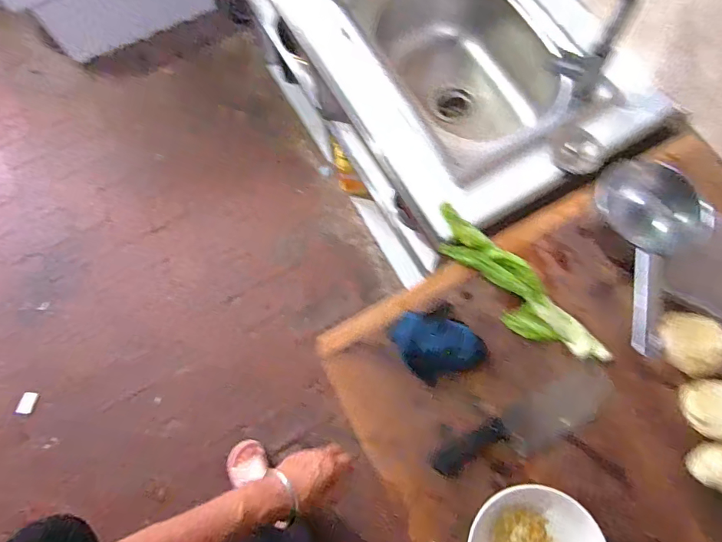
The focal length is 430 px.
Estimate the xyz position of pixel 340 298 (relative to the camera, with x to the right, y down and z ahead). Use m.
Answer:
(-0.067, 0.091, 1.442)

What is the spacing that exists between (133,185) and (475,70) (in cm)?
134.1

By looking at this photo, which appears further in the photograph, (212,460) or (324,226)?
(324,226)

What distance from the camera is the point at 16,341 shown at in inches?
58.35

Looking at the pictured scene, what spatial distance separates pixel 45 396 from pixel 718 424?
167.3cm

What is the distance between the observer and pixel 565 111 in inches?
29.70

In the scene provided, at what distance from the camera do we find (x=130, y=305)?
1.490 meters

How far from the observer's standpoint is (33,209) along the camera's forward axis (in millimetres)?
1692

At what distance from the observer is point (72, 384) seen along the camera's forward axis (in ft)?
4.567

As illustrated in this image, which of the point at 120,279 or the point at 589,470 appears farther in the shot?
the point at 120,279

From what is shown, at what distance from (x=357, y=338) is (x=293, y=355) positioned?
0.799 metres

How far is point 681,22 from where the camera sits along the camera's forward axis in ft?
2.143

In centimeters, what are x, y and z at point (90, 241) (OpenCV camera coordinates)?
(-96.3, -10.5, 158.2)

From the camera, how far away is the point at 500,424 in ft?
1.952

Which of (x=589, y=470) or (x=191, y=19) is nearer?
(x=589, y=470)

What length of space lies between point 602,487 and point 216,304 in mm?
1198

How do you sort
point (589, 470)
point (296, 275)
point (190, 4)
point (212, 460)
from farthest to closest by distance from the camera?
point (190, 4)
point (296, 275)
point (212, 460)
point (589, 470)

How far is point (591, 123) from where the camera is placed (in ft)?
2.387

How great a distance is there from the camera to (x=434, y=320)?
2.090 ft

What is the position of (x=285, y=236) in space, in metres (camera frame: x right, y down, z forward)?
(-0.258, -0.118, 1.506)

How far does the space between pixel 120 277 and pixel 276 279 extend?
54.7 cm

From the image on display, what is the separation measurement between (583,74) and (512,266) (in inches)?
14.62

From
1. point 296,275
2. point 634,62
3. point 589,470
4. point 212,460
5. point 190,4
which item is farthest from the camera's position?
point 190,4
